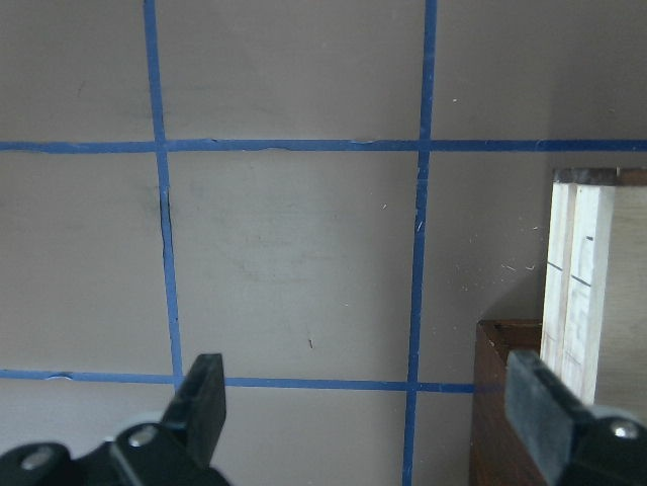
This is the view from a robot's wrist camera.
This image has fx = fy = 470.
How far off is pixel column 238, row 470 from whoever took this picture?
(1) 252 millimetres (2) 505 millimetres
(2)
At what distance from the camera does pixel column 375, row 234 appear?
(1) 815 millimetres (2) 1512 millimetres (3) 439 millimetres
(3)
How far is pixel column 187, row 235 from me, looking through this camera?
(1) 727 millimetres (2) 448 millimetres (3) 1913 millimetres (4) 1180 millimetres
(2)
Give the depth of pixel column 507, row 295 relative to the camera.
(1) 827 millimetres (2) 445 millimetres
(2)
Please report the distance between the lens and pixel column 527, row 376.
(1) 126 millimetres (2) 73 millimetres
(1)
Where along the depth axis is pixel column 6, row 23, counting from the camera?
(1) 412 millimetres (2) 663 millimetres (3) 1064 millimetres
(1)
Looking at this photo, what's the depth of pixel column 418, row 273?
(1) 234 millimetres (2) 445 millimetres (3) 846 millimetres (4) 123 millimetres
(2)
